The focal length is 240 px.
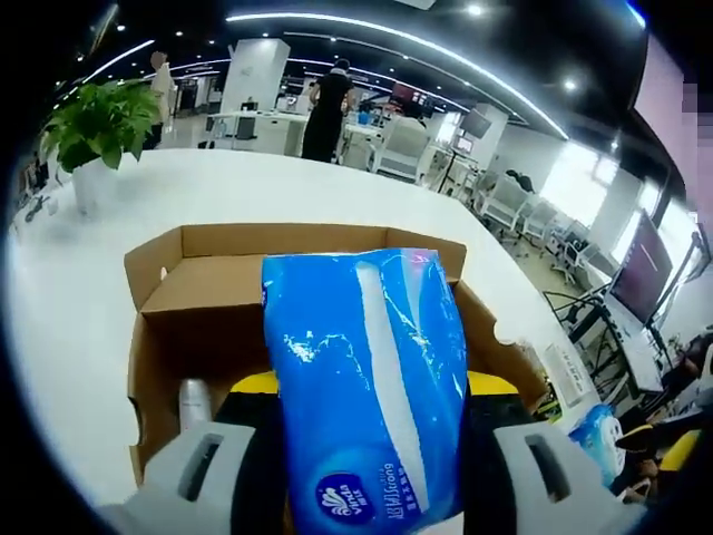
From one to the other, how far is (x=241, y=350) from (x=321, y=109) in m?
2.58

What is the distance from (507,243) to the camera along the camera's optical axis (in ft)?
10.11

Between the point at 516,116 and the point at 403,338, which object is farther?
the point at 516,116

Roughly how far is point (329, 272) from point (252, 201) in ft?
1.38

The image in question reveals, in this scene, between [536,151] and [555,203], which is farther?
[536,151]

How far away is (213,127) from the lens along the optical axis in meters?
3.30

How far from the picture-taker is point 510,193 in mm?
2282

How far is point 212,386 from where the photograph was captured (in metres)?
0.15

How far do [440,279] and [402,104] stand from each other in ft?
10.30

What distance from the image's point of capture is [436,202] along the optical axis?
30.97 inches

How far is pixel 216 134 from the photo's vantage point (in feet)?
11.21

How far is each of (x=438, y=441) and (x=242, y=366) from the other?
0.578 feet

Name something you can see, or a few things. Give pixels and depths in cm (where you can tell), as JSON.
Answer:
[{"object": "blue tissue pack", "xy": [367, 380], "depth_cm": 7.5}, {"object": "potted plant", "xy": [100, 123]}]

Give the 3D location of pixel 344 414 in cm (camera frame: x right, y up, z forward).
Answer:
(-0.9, -4.8, 6.8)

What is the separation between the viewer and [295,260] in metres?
0.10

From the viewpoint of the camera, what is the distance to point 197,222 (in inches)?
12.71

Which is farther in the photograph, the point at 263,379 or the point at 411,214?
the point at 411,214

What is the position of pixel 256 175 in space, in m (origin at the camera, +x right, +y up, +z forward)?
(-0.308, 0.258, 0.545)
